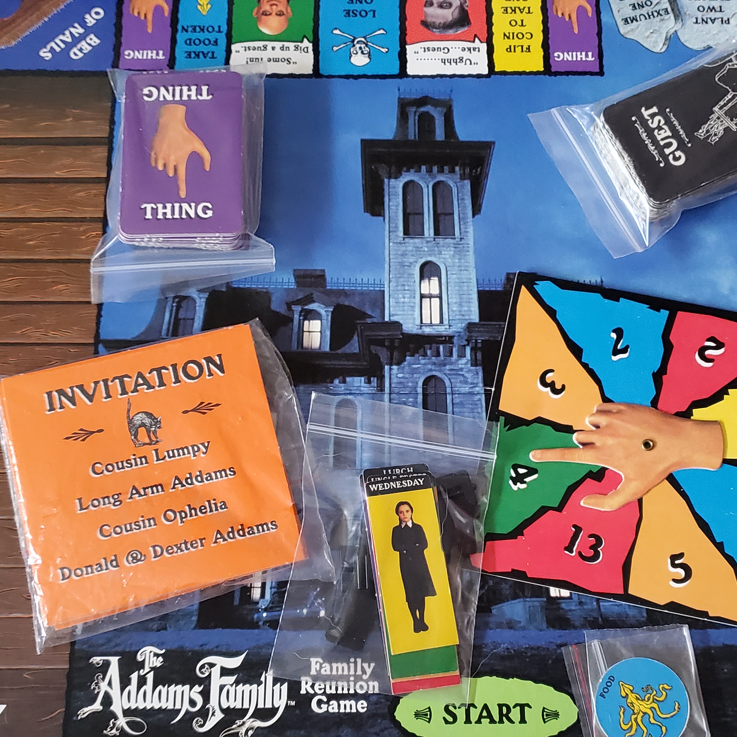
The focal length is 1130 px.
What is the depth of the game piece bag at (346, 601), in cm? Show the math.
Edges: (408, 406), (365, 694)
Real span ≈ 11.2 cm
Span in pixels = √((408 − 365)² + (694 − 406)²) = 291 px
Distance = focal length × real span / span in pixels = 1130 × 11.2 / 291 = 43.5 cm
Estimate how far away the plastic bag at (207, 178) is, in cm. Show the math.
Edges: (177, 71), (177, 290)
Real span ≈ 9.2 cm
Span in pixels = 290 − 71 = 219 px
Distance = focal length × real span / span in pixels = 1130 × 9.2 / 219 = 47.5 cm
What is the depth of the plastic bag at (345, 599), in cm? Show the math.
Edges: (405, 406), (362, 694)
Real span ≈ 11.3 cm
Span in pixels = √((405 − 362)² + (694 − 406)²) = 291 px
Distance = focal length × real span / span in pixels = 1130 × 11.3 / 291 = 43.9 cm
